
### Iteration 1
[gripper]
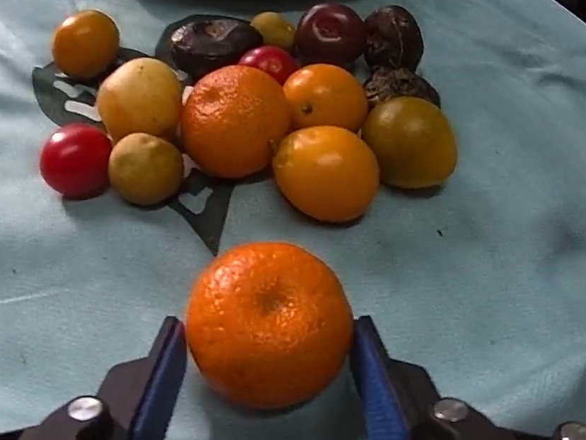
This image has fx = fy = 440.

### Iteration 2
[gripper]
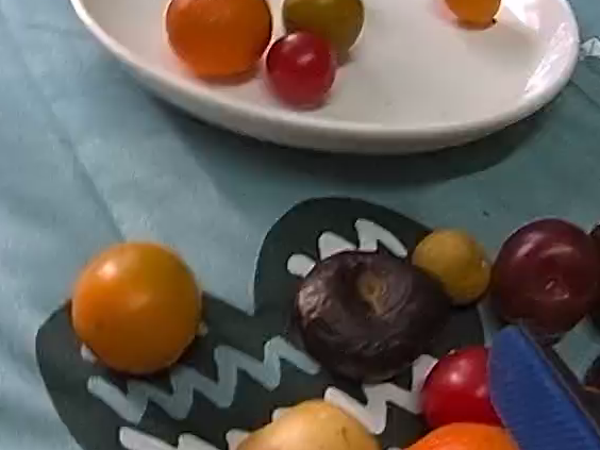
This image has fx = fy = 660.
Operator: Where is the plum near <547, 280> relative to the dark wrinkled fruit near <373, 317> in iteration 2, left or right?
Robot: Right
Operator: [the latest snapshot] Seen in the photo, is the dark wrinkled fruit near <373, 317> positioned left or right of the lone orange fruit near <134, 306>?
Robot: Right
